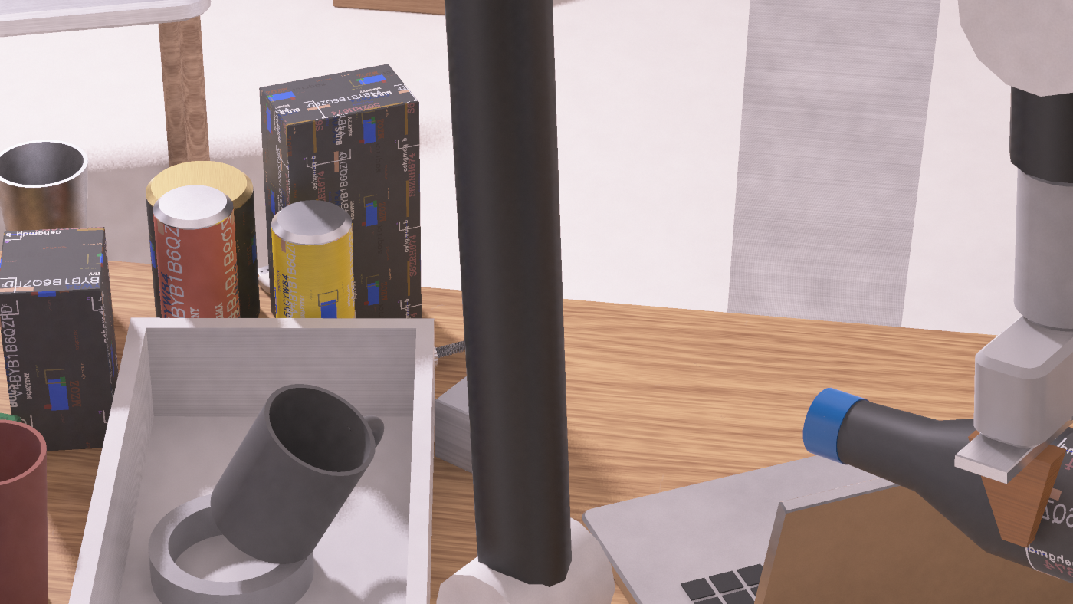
Input: Need depth of the can at (x=196, y=254) from the camera. Reply in plain English.
Output: 1.58 m from the camera.
Input: Can you estimate how far the bottle at (x=934, y=474) is from the can at (x=196, y=254)? Reply in plain English.
Output: About 0.72 m apart.
Input: Please determine how far apart the mug at (x=285, y=489) and the surface at (x=122, y=585) are. Reply in plain English.
Output: ~0.14 m
Input: What's the distance from my viewpoint to the bottle at (x=934, y=474)? Reply in plain English.
Output: 0.99 m from the camera.
